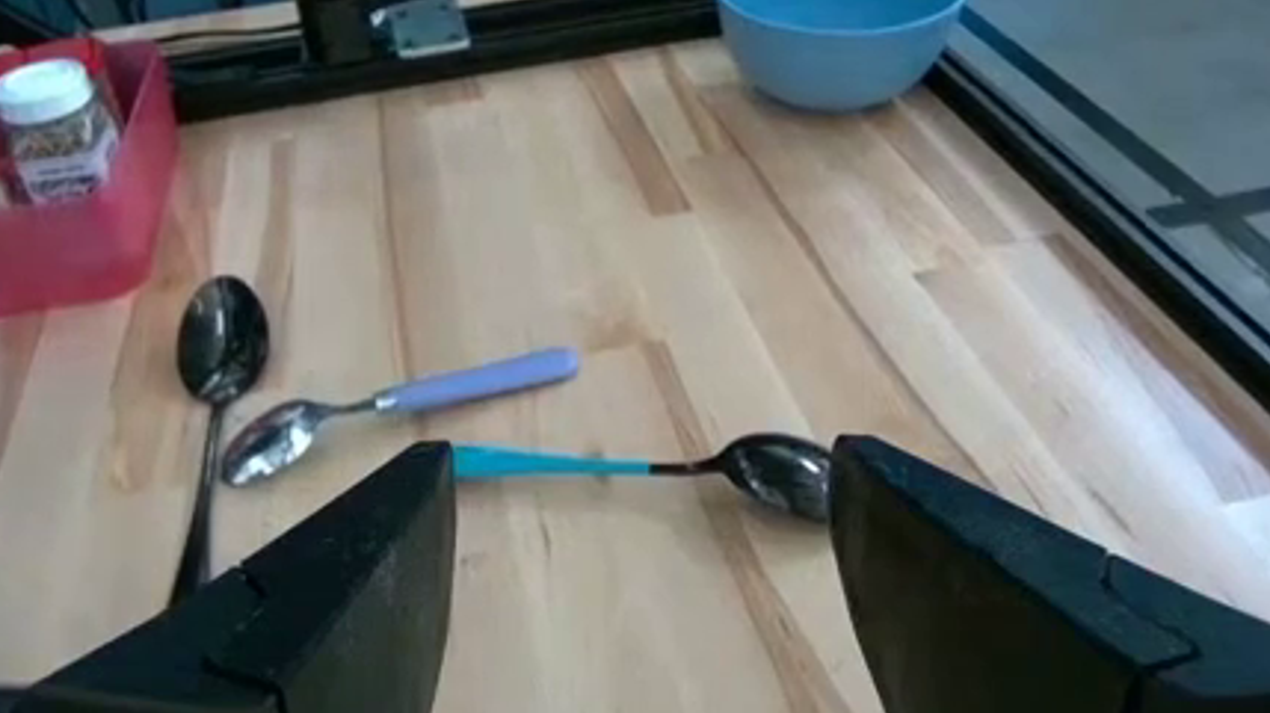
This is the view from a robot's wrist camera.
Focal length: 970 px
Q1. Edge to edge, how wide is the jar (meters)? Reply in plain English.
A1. 0.050 metres wide.

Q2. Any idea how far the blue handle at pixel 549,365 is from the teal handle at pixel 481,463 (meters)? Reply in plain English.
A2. I get 0.064 metres.

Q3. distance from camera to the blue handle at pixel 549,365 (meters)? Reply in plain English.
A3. The depth is 0.440 metres.

